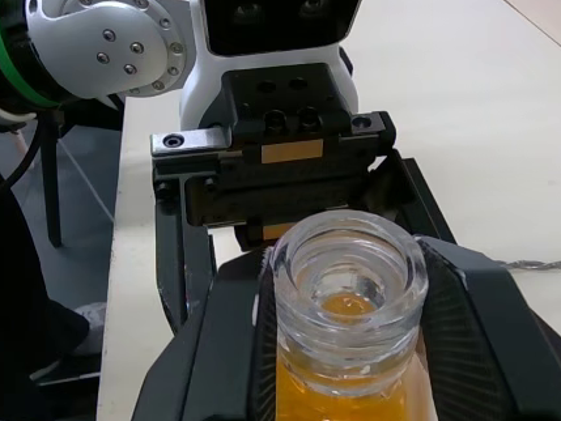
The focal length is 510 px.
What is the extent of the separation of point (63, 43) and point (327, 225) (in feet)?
0.550

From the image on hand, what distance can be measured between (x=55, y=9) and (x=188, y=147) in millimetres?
119

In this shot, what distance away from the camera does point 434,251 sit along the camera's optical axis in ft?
0.284

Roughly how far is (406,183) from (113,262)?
199mm

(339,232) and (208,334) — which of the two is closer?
(208,334)

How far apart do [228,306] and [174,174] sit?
0.076 metres

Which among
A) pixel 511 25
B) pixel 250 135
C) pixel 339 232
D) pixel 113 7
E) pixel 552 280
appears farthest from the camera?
pixel 511 25

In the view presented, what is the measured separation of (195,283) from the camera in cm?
13.4

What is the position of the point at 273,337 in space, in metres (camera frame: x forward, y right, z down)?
(0.078, -0.001, 0.020)

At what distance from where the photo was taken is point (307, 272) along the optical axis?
0.323ft

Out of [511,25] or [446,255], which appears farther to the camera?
[511,25]

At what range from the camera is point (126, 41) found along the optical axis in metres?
0.213

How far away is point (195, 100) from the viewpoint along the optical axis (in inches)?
6.28

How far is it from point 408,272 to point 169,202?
79mm

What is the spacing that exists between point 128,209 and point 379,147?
0.716ft

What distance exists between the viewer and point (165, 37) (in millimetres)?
215

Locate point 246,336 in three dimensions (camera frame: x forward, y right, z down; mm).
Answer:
(66, -4, 16)

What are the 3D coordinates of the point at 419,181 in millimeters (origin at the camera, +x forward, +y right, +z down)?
(151, 41, -9)

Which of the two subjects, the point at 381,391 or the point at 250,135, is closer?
the point at 381,391

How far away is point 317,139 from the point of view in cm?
14.0

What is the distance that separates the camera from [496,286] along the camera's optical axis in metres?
0.071

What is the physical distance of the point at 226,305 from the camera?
0.235 feet

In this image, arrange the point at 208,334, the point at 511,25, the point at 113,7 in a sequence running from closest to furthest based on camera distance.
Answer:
the point at 208,334 → the point at 113,7 → the point at 511,25
